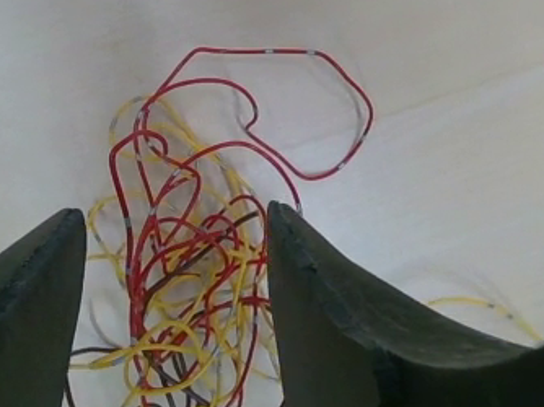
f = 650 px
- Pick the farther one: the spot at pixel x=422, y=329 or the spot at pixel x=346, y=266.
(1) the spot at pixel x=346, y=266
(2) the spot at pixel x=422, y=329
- (1)
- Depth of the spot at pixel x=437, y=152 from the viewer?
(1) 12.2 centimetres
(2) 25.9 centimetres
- (2)
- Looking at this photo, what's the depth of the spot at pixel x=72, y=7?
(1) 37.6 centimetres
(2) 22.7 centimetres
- (2)
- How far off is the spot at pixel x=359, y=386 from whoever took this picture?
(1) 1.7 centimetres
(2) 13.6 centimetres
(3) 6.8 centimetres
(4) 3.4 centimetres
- (3)
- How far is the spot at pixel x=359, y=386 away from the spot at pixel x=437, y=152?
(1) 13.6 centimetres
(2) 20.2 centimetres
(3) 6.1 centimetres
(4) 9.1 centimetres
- (2)
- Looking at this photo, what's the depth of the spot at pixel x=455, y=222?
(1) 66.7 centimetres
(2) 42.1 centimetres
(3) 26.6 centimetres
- (3)
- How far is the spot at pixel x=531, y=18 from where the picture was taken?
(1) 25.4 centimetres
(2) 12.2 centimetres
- (1)
